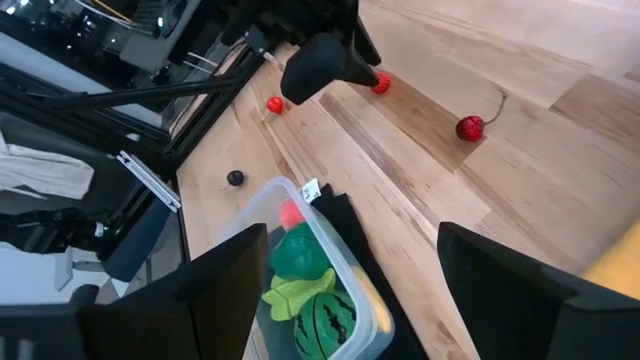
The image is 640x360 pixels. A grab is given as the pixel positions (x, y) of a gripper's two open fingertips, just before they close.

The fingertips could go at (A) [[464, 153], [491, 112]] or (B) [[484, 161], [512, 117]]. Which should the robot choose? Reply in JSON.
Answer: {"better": "A", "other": "misses"}

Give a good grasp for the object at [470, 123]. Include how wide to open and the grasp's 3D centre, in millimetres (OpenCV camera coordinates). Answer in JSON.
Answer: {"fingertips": [[449, 144], [497, 116]], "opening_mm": 45, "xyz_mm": [128, -44, 285]}

